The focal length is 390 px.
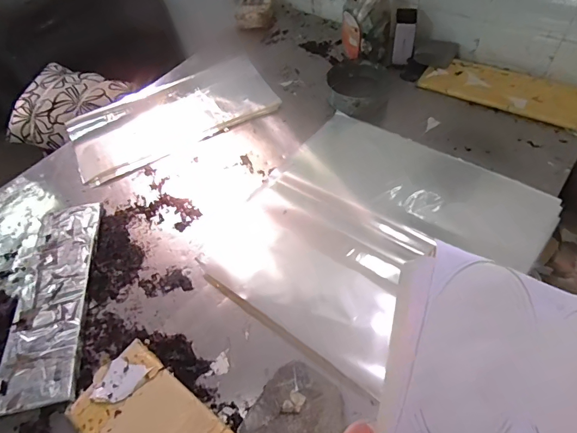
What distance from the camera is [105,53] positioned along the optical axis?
1.966 m

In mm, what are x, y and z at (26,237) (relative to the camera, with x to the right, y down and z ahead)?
(-625, 50, 920)

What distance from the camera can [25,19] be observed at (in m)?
1.671

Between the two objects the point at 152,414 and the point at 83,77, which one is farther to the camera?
the point at 83,77

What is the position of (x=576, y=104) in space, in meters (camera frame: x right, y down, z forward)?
(0.750, -0.293, 1.004)

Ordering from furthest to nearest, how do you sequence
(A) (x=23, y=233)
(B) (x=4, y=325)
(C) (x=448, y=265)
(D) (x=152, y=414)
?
(A) (x=23, y=233) → (B) (x=4, y=325) → (D) (x=152, y=414) → (C) (x=448, y=265)

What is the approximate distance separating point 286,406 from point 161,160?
0.708 meters

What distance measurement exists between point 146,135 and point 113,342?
591 millimetres

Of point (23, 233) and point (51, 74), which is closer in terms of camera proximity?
point (23, 233)

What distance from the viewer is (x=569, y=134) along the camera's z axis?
967 mm

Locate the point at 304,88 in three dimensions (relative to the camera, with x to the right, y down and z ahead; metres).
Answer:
(0.047, -0.386, 1.165)

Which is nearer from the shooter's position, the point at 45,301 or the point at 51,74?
the point at 45,301

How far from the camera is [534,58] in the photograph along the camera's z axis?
1091 millimetres

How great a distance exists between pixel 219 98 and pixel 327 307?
727 millimetres

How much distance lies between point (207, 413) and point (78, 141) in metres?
0.838

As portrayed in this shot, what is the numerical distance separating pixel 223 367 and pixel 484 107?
947 millimetres

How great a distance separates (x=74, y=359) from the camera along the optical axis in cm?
71.3

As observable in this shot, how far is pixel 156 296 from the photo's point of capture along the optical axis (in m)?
0.791

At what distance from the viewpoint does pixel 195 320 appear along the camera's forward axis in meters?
0.752

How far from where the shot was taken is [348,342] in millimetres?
696

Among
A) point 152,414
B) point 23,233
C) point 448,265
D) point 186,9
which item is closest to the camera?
point 448,265

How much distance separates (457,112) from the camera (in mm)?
1064

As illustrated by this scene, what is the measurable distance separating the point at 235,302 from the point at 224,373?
0.133 meters
